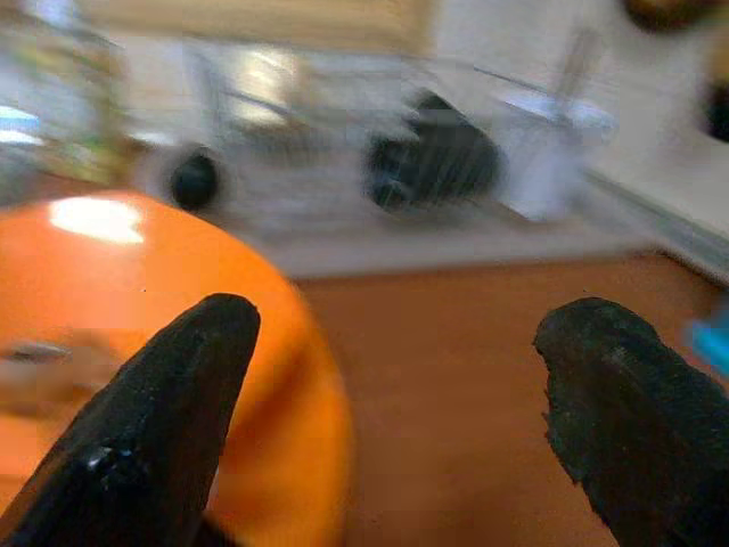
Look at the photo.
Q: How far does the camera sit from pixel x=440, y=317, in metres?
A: 0.324 m
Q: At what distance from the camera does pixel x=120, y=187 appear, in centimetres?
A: 42.6 cm
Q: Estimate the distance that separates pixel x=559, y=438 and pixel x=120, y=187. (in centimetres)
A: 44.3 cm
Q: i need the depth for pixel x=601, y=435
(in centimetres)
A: 7.8 cm
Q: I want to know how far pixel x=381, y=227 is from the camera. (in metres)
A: 0.403 m
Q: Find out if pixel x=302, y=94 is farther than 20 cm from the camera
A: yes
